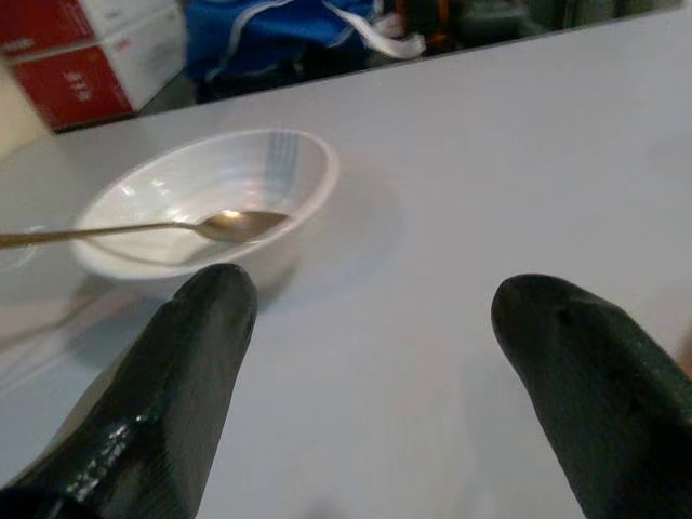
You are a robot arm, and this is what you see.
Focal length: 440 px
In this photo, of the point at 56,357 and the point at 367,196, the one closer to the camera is the point at 56,357.
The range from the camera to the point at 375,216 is 0.30 m.
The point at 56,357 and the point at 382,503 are 0.21 m apart.
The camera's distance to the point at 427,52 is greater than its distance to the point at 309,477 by 0.46 m.
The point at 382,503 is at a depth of 0.16 m.
